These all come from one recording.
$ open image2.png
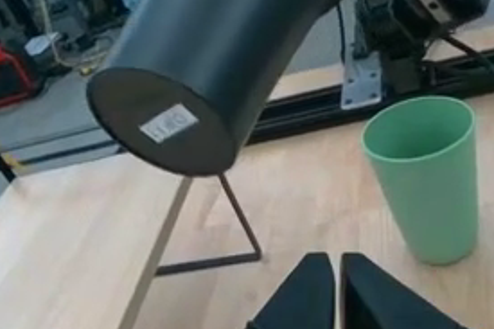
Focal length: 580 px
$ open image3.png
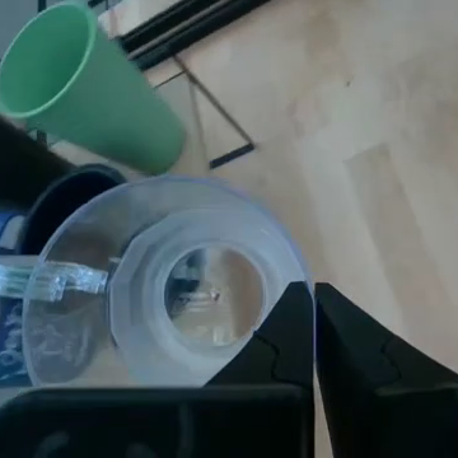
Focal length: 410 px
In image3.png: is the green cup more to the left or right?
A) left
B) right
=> A
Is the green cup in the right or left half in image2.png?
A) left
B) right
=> B
